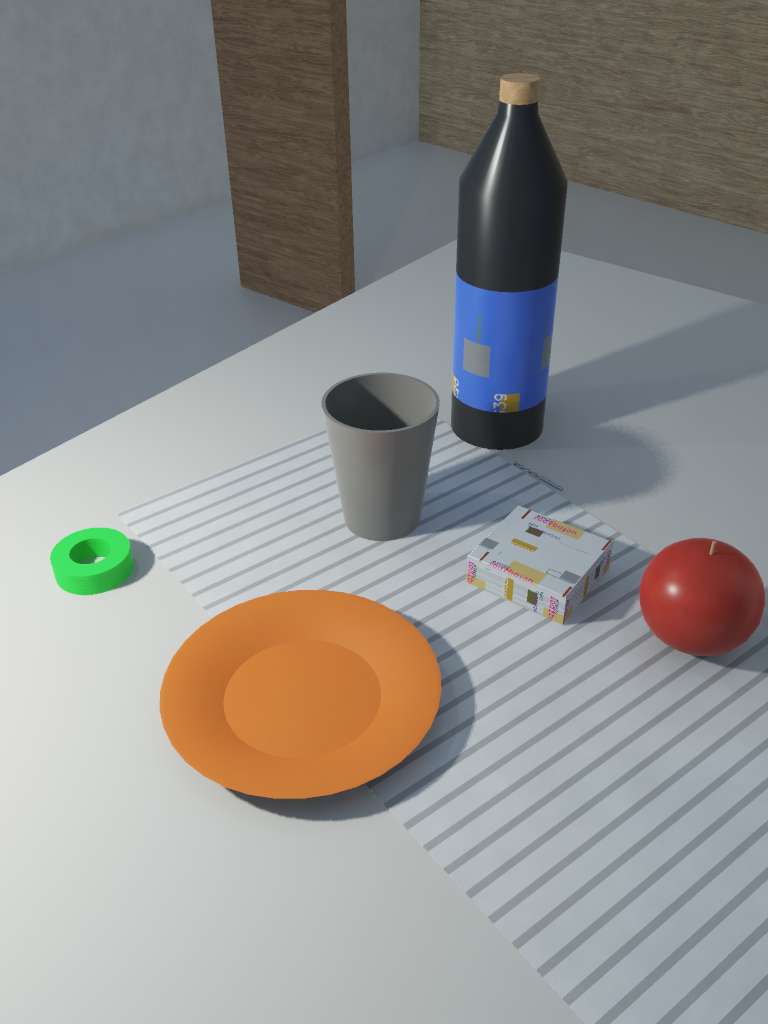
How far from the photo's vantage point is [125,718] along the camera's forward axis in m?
0.64

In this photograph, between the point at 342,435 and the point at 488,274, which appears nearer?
the point at 342,435

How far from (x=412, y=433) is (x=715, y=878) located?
14.07 inches

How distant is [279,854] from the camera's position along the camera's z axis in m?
0.56

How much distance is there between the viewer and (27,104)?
3066mm

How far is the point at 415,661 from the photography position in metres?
0.66

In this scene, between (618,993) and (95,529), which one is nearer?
(618,993)

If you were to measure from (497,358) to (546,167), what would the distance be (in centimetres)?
16.1

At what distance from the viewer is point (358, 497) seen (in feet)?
2.50

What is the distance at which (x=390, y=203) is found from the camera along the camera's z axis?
3735mm

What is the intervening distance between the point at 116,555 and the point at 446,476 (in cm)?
29.2

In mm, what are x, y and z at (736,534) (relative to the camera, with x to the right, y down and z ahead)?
(287, 18, 794)

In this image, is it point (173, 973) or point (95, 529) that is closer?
point (173, 973)

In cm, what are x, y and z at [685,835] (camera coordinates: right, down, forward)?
(17.6, 18.8, 56.7)

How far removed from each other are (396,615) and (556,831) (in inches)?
7.58

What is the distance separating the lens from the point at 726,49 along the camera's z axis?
3260 millimetres

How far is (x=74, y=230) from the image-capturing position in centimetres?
336.1

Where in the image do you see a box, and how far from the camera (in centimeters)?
[539, 563], 72.3 centimeters
